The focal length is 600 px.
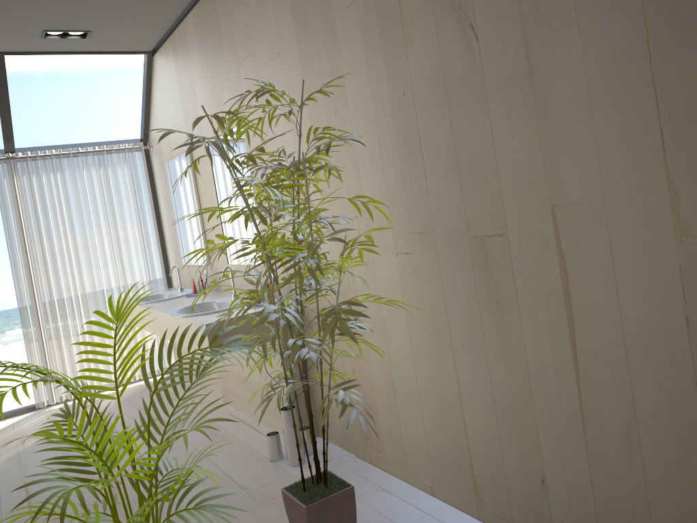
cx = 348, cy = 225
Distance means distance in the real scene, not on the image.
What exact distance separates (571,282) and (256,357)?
7.66 feet

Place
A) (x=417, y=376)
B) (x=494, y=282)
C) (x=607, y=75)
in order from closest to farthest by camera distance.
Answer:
1. (x=607, y=75)
2. (x=494, y=282)
3. (x=417, y=376)

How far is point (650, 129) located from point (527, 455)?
115 centimetres

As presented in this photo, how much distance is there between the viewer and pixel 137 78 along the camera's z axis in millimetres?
14902

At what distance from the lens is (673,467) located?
1582 millimetres

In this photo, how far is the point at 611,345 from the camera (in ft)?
5.53

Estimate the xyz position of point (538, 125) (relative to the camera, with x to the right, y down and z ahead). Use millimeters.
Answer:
(561, -295, 1782)

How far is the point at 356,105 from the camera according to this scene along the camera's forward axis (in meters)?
2.57

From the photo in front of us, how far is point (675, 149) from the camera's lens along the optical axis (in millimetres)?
1449

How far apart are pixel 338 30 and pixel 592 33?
1.26m

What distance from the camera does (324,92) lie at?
2262mm

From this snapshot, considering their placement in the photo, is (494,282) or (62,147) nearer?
(494,282)

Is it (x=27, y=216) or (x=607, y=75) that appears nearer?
(x=607, y=75)

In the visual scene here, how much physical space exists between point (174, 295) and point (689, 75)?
13.7 feet

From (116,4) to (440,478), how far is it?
3.36 metres

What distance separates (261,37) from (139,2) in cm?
116

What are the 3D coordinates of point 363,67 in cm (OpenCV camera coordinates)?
(6, -65, 249)

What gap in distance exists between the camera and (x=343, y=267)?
82.0 inches

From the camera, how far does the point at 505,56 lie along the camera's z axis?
6.05ft

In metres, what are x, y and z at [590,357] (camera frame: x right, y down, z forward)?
(0.70, 0.38, 1.75)

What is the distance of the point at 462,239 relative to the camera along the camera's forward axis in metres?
2.14

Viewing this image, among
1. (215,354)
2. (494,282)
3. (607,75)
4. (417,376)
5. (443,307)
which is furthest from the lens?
(417,376)

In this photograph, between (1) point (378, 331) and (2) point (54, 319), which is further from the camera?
(2) point (54, 319)
